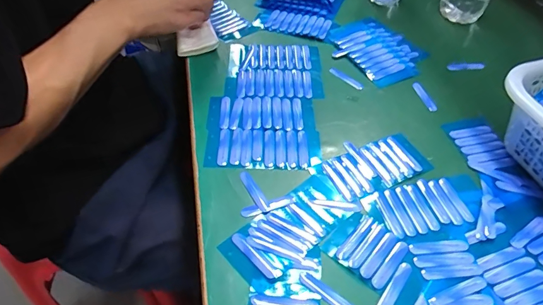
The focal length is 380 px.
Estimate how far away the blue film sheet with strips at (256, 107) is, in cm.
44.6
